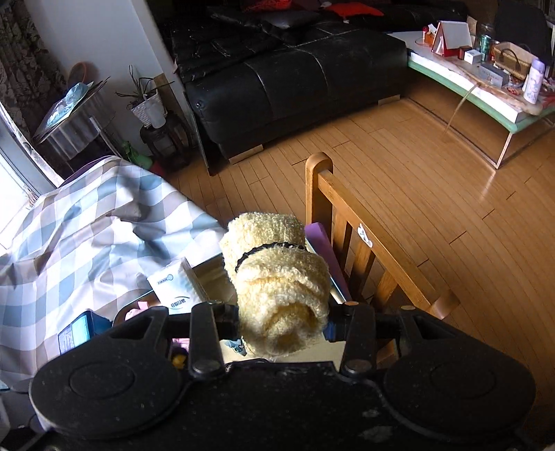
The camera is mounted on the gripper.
black sofa pixel:
295,76
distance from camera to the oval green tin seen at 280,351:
not found
depth to the wooden chair seen at 364,226:
25.9 centimetres
distance from camera to the fluffy cream towel roll:
10.5 centimetres
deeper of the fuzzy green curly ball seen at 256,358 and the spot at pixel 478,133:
not in the image
